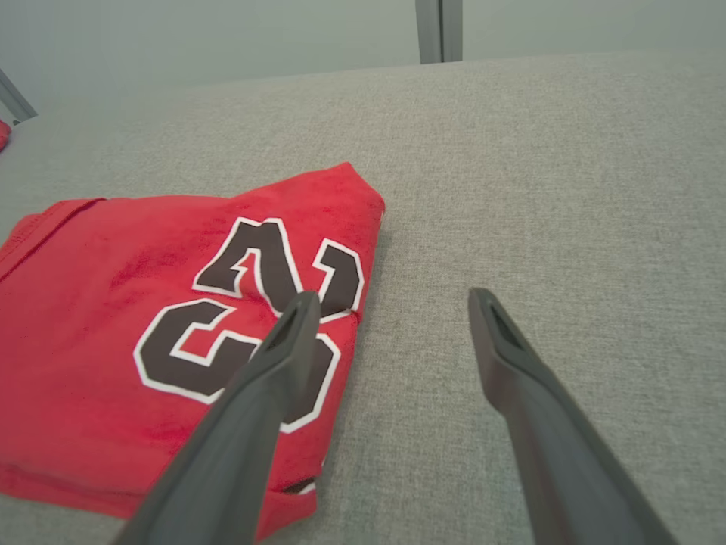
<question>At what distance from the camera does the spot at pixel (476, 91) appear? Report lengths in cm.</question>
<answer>about 30.2 centimeters</answer>
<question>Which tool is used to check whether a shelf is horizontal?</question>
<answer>A spirit level</answer>
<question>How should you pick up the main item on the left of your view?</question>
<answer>Pinch a folded edge of the soft cloth gently and lift slowly so it doesn't unfold.</answer>
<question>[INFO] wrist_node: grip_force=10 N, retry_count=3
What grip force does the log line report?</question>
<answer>The log line reports a grip force of 10 N.</answer>
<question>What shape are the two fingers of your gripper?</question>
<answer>They are long and narrow, tapering towards rounded tips.</answer>
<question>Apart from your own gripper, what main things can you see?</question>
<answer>A folded red garment and a grey surface</answer>
